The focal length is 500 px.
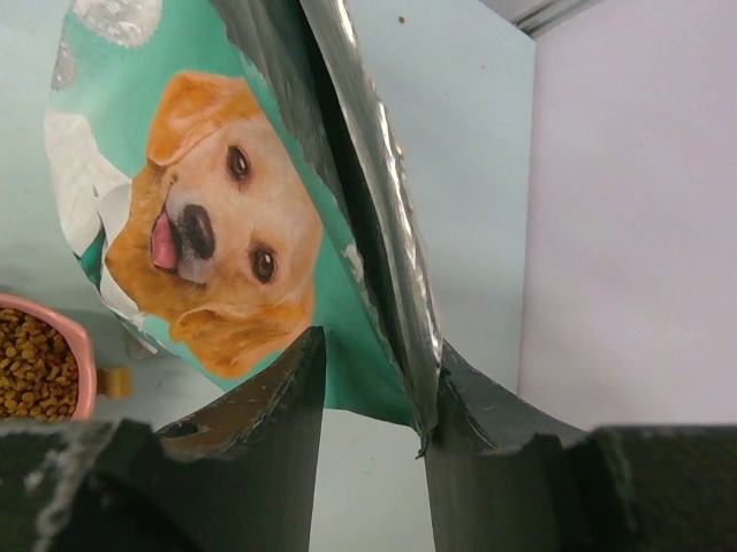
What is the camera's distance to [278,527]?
0.071 meters

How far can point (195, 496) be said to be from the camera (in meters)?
0.047

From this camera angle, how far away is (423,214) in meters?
0.600

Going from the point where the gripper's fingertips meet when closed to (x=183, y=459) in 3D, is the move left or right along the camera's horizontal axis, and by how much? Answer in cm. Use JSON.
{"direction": "left", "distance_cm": 1.7}

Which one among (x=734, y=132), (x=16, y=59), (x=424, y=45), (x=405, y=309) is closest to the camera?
(x=405, y=309)

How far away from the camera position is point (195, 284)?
201 mm

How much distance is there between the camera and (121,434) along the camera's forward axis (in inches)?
1.36

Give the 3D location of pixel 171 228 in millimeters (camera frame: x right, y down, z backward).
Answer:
(-82, -20, -206)

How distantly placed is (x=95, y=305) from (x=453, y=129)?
46.4cm

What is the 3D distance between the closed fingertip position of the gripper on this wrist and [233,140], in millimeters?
83

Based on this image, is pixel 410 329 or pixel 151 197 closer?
pixel 410 329

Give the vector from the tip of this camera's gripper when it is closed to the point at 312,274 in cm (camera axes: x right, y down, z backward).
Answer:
(-1.8, -1.8, -1.2)

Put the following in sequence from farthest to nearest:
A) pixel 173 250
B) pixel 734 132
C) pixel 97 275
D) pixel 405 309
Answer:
pixel 734 132, pixel 97 275, pixel 173 250, pixel 405 309

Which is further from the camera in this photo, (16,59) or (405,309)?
(16,59)

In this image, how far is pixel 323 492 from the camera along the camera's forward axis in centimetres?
49.0

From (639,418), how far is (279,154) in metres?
0.540

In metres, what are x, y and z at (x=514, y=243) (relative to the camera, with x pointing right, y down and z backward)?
(0.204, -0.046, -0.694)

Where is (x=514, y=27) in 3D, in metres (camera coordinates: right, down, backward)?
(0.218, -0.374, -0.738)

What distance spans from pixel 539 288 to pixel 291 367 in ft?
2.066

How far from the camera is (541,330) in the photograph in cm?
66.5

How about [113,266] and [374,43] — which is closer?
[113,266]

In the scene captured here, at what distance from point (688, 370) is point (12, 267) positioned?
62.3 cm

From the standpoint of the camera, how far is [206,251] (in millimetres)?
193

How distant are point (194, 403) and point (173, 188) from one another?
28.0 centimetres

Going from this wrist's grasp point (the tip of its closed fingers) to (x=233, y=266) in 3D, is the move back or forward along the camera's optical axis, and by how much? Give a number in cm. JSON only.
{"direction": "forward", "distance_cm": 3.6}

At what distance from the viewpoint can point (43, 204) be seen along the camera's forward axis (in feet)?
1.231

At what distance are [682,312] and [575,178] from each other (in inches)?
9.02
